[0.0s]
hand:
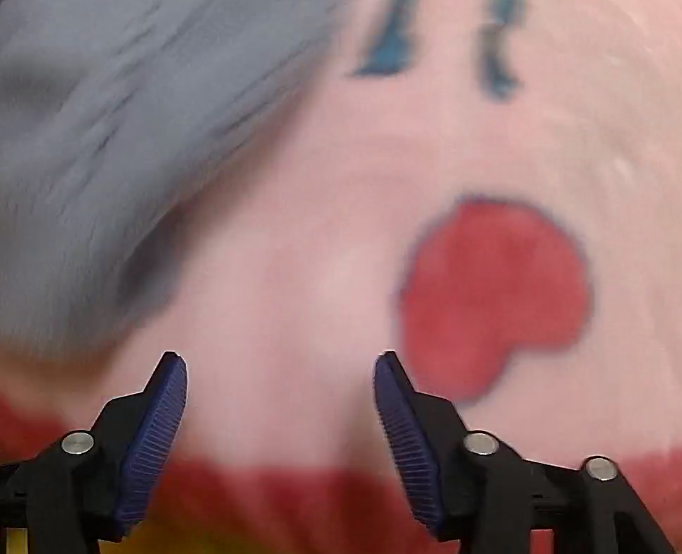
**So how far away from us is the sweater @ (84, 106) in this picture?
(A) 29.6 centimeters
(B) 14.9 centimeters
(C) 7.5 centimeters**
B

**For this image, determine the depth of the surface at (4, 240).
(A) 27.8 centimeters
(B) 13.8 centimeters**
B

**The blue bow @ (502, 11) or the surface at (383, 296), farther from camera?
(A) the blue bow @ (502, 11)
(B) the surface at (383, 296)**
A

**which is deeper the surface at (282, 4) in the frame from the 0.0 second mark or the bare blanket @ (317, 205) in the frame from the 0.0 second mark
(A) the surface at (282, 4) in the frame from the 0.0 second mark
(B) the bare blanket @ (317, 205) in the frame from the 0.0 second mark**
A

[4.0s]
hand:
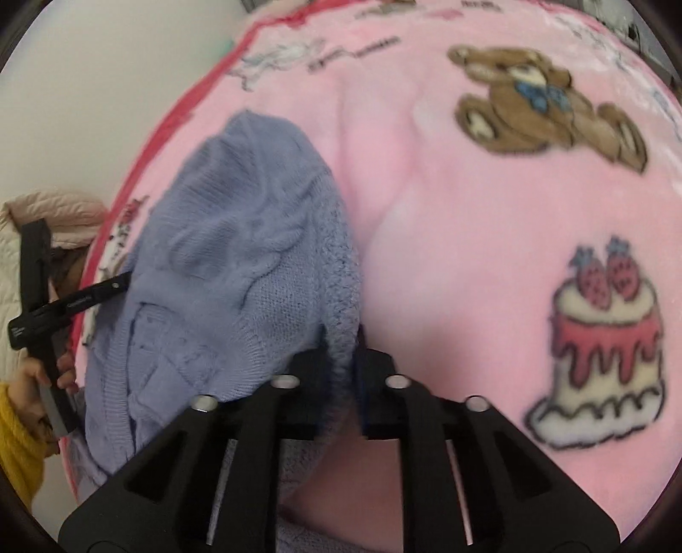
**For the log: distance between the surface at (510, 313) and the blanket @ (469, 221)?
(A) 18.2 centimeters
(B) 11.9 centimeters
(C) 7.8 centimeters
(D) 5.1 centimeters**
D

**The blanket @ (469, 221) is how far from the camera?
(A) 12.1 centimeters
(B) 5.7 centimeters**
A

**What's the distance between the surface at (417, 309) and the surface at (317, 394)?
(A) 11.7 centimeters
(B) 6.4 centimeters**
B

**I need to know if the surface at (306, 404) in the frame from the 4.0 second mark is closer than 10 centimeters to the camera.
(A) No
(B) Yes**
B

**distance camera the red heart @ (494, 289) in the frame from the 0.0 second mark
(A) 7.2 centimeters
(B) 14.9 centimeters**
B

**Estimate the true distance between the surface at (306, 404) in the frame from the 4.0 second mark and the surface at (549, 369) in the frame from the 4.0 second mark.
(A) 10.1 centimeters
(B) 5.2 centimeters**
A

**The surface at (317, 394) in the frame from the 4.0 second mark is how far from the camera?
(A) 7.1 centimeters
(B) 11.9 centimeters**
A

